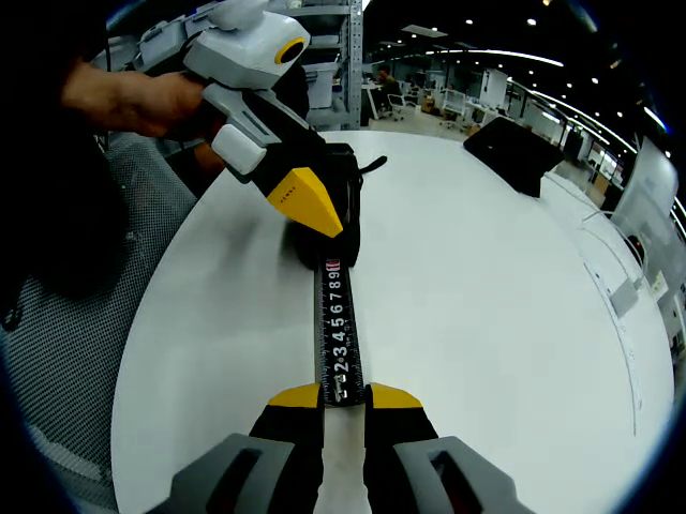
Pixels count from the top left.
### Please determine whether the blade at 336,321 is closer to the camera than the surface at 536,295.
yep

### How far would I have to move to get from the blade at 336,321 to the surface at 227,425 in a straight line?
10.0 cm

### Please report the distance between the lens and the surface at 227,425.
10.5 cm

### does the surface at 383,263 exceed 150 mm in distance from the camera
yep

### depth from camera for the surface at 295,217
13.6 cm

